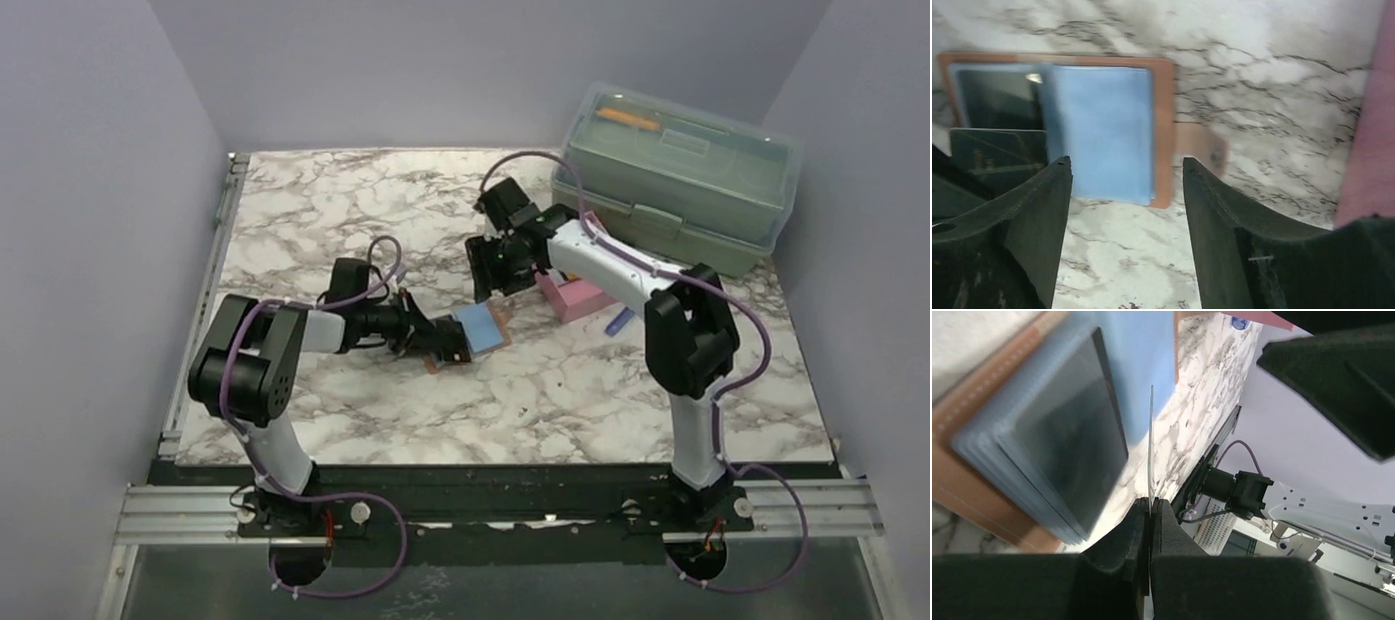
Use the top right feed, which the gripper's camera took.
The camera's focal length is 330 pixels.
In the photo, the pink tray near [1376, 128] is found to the right of the gripper.
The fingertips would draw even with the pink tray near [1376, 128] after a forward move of 23 mm.
